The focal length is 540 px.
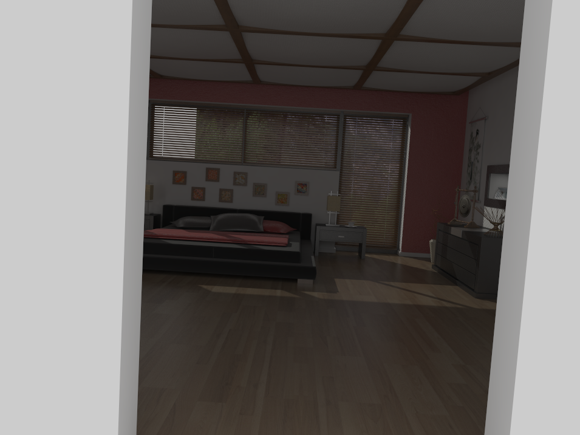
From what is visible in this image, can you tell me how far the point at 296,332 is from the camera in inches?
149

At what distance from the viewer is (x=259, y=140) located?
8.11 m

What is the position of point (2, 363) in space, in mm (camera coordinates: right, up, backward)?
(-884, -447, -1648)

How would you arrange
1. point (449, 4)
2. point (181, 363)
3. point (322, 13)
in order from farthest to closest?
point (322, 13) > point (449, 4) > point (181, 363)

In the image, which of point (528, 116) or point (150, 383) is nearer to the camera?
point (528, 116)

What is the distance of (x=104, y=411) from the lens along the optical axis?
65.2 inches

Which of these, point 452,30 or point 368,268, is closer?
point 452,30

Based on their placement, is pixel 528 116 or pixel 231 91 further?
pixel 231 91

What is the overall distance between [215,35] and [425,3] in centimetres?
209

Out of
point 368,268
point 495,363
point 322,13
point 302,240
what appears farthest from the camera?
point 302,240

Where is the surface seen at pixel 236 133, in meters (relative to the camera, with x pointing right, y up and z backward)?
(-0.80, 1.27, -8.11)

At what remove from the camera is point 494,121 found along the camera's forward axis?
674cm

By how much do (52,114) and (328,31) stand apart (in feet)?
11.6

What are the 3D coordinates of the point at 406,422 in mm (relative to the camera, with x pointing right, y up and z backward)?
(533, -942, -2470)

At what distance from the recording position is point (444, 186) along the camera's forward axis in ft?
26.1

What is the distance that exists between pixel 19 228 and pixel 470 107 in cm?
714

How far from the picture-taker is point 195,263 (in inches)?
217

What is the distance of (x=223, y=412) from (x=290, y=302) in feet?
7.31

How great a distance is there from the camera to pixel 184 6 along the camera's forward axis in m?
4.16

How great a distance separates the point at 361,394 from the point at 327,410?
29cm

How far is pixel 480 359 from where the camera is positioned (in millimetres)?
3430

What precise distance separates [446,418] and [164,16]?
3.67 m

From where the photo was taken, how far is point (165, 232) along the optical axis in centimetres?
612
